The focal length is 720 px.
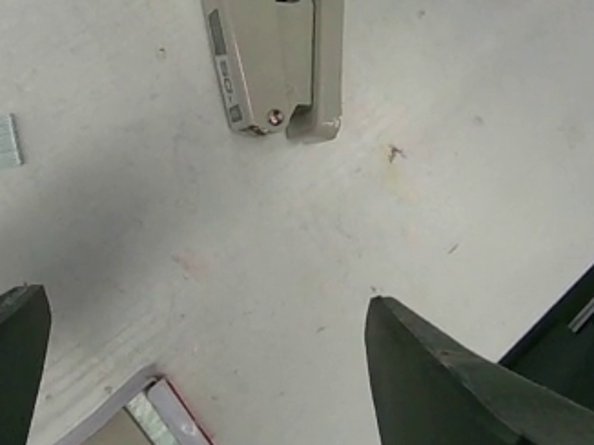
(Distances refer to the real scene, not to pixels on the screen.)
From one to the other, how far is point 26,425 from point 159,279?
4.93 inches

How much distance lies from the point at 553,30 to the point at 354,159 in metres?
0.123

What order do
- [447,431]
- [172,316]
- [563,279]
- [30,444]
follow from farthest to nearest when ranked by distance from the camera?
[563,279], [172,316], [30,444], [447,431]

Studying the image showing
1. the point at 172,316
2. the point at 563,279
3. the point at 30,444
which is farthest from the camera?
the point at 563,279

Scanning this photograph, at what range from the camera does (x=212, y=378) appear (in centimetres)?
26.7

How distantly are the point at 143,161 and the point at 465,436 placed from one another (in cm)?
18.9

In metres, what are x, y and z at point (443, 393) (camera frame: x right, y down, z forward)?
(0.019, 0.022, 0.096)

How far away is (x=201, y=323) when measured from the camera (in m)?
0.265

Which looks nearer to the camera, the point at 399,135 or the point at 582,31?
the point at 399,135

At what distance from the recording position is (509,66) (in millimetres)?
329

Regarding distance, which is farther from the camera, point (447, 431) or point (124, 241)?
point (124, 241)

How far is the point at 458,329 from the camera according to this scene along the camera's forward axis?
318 millimetres

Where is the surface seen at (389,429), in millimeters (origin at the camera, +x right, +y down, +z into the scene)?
(16, 37, 129)

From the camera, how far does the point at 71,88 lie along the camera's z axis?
0.243 metres

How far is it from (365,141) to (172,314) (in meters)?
0.105

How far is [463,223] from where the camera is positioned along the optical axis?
1.046ft

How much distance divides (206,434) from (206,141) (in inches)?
4.32

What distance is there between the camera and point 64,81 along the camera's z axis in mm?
241

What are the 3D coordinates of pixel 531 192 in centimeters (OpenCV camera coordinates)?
(10.5, -1.4, 33.6)

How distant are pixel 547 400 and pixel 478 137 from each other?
0.791 feet

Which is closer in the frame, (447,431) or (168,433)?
(447,431)

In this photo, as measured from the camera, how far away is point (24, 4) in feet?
0.771

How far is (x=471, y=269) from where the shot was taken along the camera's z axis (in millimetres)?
321
